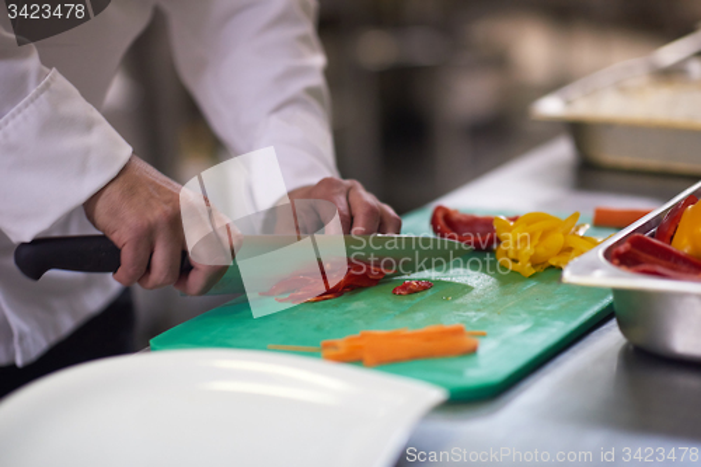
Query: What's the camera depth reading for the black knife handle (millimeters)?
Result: 831 mm.
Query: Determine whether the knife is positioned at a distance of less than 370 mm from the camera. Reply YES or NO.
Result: NO.
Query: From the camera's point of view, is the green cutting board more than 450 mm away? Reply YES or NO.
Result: YES.
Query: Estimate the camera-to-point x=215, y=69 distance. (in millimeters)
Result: 1145 mm.
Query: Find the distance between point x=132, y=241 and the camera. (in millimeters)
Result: 816 mm.
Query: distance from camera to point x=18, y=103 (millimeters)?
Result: 832 mm.
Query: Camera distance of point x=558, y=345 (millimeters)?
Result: 767 mm.
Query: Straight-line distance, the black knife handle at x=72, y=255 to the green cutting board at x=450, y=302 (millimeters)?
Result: 305 mm.
